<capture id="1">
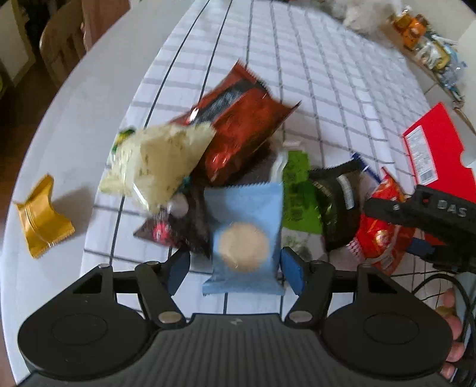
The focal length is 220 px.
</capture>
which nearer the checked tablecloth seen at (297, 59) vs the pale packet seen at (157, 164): the pale packet
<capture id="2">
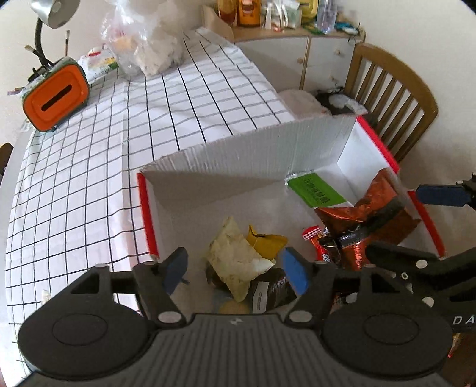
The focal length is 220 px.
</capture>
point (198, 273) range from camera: 10 inches
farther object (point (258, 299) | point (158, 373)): point (258, 299)
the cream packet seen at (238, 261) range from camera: 9 inches
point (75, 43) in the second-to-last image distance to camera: 13 inches
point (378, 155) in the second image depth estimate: 9 inches
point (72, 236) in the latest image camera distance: 12 inches
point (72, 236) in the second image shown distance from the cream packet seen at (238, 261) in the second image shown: 11 inches
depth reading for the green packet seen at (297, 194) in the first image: 7 inches
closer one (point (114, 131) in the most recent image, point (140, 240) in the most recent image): point (140, 240) in the most recent image
